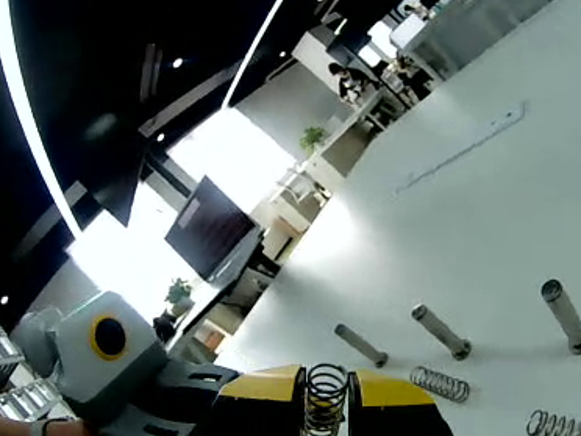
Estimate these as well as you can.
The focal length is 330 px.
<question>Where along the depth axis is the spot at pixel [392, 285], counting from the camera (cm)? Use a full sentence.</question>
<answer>From the viewpoint of this photo, the spot at pixel [392, 285] is 38.0 centimetres away.</answer>
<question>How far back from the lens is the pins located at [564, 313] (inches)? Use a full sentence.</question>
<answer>Measured from the camera, the pins located at [564, 313] is 4.7 inches away.</answer>
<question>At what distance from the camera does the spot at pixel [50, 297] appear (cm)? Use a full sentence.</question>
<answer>From where the picture was taken, the spot at pixel [50, 297] is about 346.9 centimetres away.</answer>
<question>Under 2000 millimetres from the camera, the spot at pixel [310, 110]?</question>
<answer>nope</answer>
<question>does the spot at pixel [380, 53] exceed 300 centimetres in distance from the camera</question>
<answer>yep</answer>
